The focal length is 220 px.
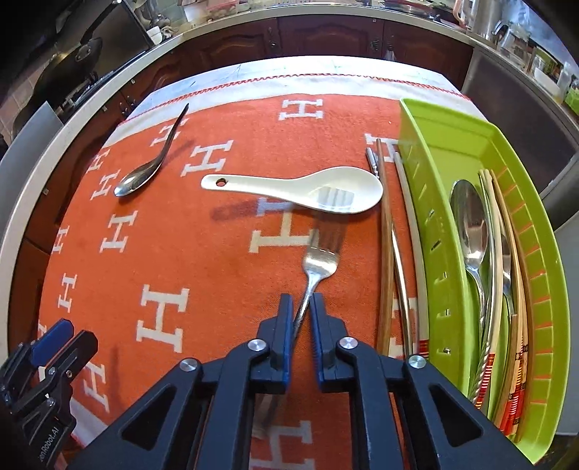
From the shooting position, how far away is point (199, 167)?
0.610 ft

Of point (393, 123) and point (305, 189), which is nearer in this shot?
point (305, 189)

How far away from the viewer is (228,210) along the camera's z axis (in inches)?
6.34

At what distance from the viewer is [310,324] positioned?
0.400 ft

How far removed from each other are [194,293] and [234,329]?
0.126 feet

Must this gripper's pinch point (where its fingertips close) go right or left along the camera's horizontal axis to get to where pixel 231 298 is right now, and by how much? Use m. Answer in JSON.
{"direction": "left", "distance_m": 0.044}

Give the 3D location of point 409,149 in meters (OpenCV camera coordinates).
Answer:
(0.086, -0.077, 0.145)

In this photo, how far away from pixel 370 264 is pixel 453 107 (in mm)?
291

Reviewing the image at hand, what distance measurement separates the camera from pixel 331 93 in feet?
0.738

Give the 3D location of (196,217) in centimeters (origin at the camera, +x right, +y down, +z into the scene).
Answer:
(-8.1, -2.4, 16.2)

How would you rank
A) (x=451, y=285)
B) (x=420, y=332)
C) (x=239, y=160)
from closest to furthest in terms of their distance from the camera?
(x=451, y=285) → (x=420, y=332) → (x=239, y=160)

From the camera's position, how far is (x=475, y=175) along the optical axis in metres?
0.158

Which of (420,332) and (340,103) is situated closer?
(420,332)

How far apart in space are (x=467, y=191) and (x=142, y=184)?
286 millimetres

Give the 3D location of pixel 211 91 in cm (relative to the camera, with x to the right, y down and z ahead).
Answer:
(-13.7, -24.4, 26.4)

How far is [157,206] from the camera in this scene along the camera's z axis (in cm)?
17.2

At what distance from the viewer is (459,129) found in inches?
5.91

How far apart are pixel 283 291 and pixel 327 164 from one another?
107 mm

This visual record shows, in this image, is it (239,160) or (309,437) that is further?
(239,160)

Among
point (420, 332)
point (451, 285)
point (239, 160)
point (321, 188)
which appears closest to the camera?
point (451, 285)

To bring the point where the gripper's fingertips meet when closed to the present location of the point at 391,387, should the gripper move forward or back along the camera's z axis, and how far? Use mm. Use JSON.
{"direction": "back", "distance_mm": 65}

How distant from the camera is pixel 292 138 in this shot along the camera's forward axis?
0.189m

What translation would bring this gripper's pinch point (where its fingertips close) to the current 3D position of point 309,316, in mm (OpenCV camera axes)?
(5, 3, -4)

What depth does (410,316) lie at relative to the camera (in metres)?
0.117

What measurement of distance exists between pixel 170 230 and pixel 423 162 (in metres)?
0.193

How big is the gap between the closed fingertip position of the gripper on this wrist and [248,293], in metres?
0.034

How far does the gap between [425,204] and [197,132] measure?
0.243 m
